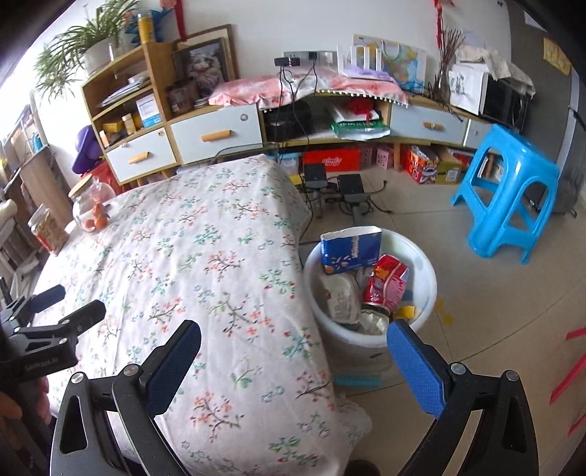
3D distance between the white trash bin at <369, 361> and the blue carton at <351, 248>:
22.0 centimetres
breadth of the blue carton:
6.5 centimetres
